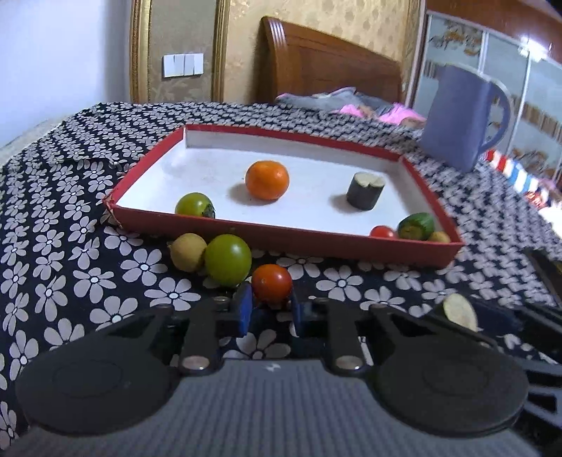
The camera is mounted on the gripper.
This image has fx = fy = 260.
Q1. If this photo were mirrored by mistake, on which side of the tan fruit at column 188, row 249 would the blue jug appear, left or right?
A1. left

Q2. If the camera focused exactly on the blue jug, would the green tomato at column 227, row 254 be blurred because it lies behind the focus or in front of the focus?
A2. in front of the focus

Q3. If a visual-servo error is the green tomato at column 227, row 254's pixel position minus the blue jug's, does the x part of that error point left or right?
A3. left

